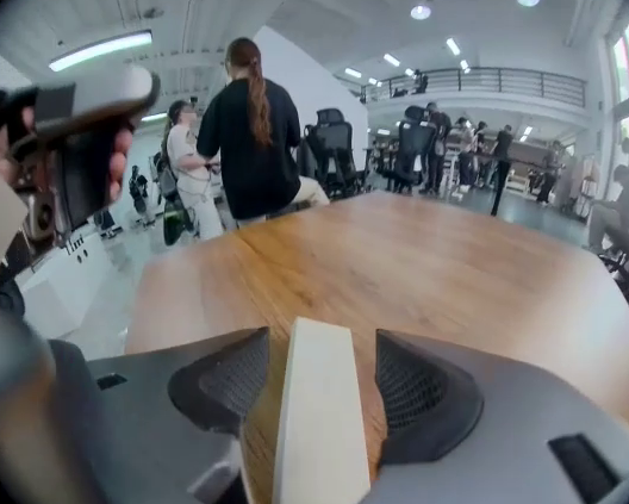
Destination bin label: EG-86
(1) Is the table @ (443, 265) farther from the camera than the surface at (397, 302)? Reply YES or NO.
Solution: YES.
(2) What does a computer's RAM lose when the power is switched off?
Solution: The data stored in it
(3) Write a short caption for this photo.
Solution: Gripper over a wooden table in a busy workspace
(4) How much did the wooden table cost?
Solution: The photo doesn't show what the table cost, so I can't tell.
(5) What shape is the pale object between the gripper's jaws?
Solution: It is a long, straight rectangular block.
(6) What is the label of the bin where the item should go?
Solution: The bin's label is EG-86.
